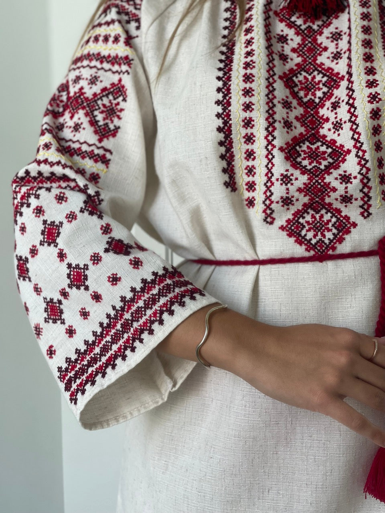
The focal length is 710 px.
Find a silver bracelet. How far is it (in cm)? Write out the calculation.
Position in the image: (205, 335)
Opposite edges: (199, 361), (214, 306)
Apparent size = √((214 − 199)² + (361 − 306)²) = 57 px
Real size ≈ 5.6 cm
Distance = focal length × real size ÷ apparent size = 710 × 5.6 ÷ 57 = 69.8 cm
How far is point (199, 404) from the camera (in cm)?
78.2
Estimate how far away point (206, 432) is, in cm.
76.5
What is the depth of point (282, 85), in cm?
78.5
